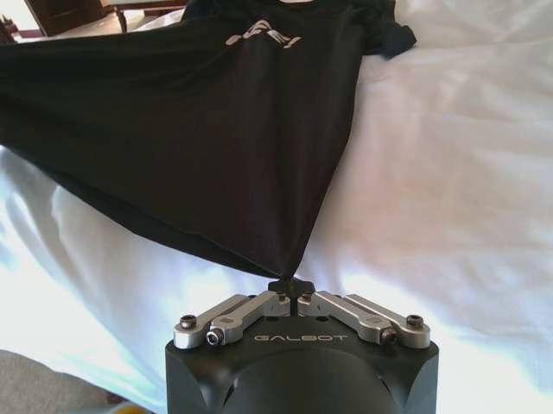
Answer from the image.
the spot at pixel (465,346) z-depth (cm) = 21.5
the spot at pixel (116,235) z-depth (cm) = 32.4
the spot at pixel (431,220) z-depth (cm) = 27.0
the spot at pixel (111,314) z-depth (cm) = 30.9
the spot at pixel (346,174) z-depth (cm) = 31.8
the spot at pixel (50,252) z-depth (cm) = 34.1
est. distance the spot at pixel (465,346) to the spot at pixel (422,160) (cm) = 16.6
